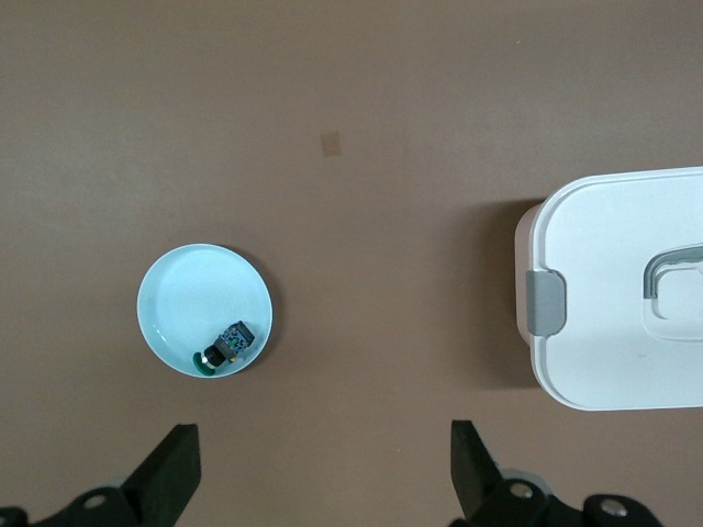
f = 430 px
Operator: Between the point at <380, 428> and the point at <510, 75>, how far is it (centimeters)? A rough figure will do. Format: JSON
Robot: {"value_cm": 50}
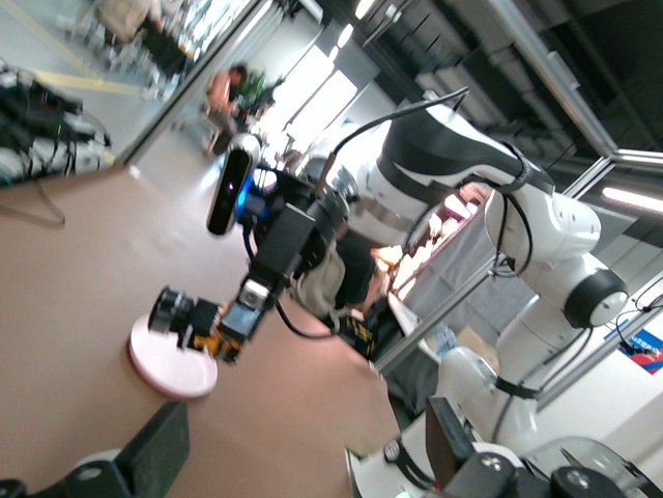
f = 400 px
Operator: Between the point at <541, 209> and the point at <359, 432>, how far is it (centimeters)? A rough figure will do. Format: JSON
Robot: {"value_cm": 85}
